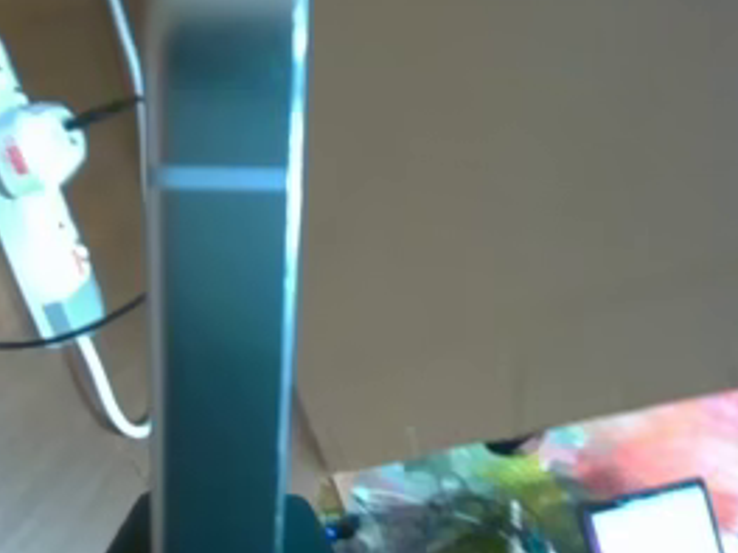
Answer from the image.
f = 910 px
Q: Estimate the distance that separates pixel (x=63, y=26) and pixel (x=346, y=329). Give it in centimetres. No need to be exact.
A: 45
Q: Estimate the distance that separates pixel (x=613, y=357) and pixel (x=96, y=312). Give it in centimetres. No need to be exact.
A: 57
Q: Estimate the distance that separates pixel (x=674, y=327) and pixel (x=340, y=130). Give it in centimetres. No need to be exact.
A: 38
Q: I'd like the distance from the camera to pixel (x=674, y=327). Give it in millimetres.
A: 951
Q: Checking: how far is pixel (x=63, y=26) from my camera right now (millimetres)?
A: 682
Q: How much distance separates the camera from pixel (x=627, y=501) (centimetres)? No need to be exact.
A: 249
